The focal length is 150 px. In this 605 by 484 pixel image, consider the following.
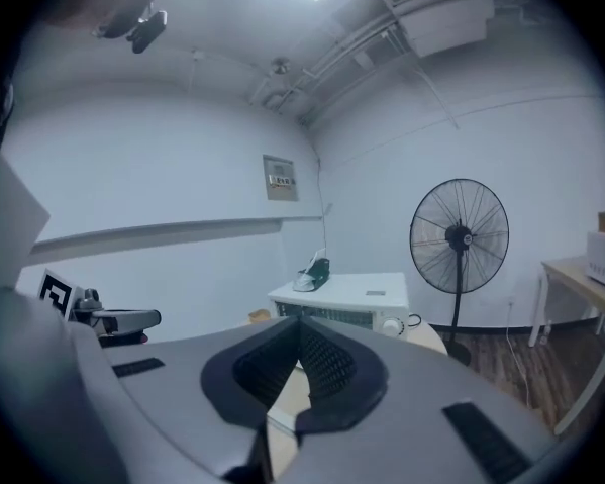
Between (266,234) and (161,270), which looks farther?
(266,234)

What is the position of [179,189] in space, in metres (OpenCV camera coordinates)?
(-1.033, -0.446, 1.039)

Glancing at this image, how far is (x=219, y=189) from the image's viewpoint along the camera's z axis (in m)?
1.271

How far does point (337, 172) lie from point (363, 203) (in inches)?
22.78

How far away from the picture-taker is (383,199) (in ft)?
5.008

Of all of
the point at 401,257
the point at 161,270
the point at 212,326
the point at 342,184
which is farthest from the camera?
the point at 342,184

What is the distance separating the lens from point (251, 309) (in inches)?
58.85

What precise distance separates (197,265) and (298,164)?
1.705m

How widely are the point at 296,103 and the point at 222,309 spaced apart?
2691 mm

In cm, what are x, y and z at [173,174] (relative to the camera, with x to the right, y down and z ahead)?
(-109.7, -58.1, 100.4)

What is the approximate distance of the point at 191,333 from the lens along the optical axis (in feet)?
3.542

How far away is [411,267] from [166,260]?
7.598 ft

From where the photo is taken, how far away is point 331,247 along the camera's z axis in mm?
2100

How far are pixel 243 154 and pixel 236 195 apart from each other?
497 millimetres

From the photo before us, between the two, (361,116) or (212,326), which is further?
(361,116)

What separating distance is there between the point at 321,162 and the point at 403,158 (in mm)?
1140

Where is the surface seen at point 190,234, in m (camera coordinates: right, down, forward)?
(-1.018, -0.068, 1.202)

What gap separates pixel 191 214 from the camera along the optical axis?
1096 mm

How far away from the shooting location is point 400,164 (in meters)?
1.331

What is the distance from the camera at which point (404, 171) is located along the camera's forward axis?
1.314 meters

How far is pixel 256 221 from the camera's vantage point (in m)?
1.645

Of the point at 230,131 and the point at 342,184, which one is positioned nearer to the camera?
the point at 230,131

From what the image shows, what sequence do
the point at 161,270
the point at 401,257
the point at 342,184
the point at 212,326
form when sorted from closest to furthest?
the point at 161,270
the point at 212,326
the point at 401,257
the point at 342,184
